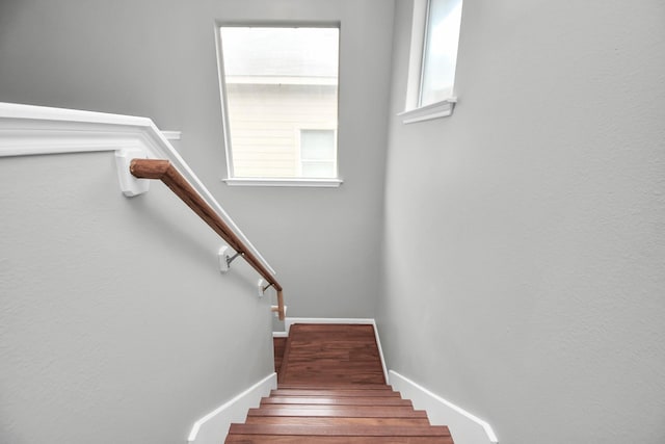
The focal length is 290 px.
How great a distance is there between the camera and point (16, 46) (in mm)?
2387

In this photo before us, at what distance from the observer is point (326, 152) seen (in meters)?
2.76

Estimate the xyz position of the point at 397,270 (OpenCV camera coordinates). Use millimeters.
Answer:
(497, 374, 2207)

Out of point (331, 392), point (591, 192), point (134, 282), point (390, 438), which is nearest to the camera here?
point (591, 192)

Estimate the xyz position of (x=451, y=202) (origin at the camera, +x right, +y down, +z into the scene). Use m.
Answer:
(0.49, -0.08, 1.20)

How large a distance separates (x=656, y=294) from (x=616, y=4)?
47 cm

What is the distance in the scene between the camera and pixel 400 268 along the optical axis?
2104mm

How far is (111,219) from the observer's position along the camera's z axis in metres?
0.60

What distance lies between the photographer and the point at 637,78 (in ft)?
1.46

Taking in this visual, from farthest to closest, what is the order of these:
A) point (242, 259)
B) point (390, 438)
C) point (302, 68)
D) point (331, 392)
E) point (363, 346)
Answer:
1. point (363, 346)
2. point (302, 68)
3. point (331, 392)
4. point (242, 259)
5. point (390, 438)

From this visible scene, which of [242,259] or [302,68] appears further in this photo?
[302,68]

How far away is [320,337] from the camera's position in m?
3.15

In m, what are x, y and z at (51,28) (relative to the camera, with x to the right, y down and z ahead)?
(-2.28, -1.57, 2.33)

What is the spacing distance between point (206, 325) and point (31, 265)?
2.36ft

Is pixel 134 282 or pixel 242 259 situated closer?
pixel 134 282

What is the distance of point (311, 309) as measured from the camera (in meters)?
3.27

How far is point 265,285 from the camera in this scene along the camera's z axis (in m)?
2.06

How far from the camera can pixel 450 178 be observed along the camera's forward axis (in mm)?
1208

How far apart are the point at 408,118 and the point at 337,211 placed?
1.28m

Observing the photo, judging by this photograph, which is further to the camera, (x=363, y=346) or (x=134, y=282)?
(x=363, y=346)

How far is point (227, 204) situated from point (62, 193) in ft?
7.92

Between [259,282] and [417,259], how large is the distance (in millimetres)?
993

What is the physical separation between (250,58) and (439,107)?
1913 millimetres
